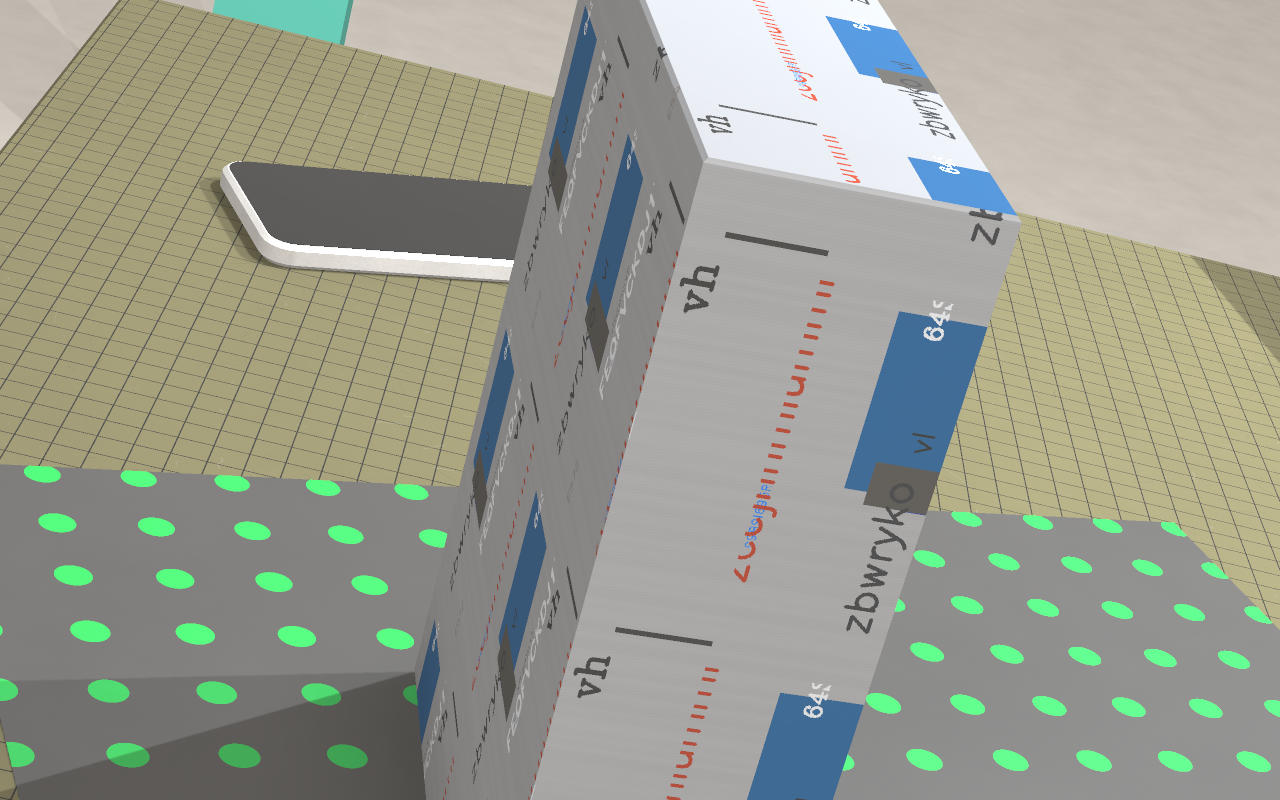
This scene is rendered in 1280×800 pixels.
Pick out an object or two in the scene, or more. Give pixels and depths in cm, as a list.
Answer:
- phone [378, 220]: 88.6 cm

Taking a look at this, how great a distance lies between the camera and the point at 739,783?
0.491 m

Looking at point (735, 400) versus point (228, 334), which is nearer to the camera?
point (735, 400)

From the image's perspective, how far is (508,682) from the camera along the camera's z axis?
52.7 centimetres

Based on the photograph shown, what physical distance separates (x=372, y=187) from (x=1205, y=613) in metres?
0.317

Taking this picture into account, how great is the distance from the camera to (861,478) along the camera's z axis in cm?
46.6

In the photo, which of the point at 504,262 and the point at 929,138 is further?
the point at 504,262

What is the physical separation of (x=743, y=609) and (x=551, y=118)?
0.155 m

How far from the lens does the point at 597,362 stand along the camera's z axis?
49.3 cm

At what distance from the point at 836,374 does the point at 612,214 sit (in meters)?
0.068

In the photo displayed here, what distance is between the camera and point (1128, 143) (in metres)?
3.404

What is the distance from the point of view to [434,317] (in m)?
0.846

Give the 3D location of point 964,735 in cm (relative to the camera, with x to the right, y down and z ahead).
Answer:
(8.4, 8.7, 68.9)

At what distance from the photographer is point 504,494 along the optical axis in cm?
56.7

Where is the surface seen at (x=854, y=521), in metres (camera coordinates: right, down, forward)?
(0.038, 0.021, 0.469)

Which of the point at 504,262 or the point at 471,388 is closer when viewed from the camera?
the point at 471,388

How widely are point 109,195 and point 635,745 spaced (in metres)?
0.442

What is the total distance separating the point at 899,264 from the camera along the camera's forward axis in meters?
0.448
